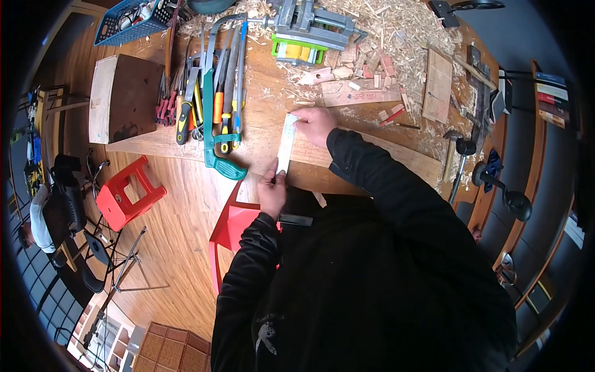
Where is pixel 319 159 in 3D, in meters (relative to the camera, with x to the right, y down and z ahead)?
(0.052, -0.062, 0.495)

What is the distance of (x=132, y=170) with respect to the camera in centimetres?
107.2

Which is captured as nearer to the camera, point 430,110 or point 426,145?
point 430,110

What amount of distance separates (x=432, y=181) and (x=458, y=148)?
165 mm

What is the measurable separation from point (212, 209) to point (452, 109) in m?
1.54

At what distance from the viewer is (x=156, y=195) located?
3.742 ft

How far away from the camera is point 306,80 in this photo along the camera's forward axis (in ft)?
1.37

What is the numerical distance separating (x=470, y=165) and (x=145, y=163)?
1.99 metres

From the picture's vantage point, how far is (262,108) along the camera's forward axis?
17.77 inches

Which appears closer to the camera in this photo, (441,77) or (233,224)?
(441,77)

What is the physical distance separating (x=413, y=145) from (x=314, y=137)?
0.34 meters

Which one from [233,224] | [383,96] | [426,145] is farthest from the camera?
[233,224]

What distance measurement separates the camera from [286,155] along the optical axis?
1.597 ft

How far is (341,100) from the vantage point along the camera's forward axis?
0.44 metres

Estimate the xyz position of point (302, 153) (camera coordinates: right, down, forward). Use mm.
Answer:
(8, -77, 488)

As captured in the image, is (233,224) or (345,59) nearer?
(345,59)

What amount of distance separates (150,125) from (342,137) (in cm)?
50.6

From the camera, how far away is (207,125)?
0.42m

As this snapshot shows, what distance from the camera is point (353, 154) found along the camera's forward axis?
1.114 ft

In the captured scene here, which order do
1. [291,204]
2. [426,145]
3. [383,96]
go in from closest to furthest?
1. [383,96]
2. [426,145]
3. [291,204]

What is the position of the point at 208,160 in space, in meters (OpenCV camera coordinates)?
(-0.229, -0.056, 0.444)

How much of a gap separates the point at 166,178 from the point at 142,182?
215 millimetres

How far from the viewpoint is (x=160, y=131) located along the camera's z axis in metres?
0.43
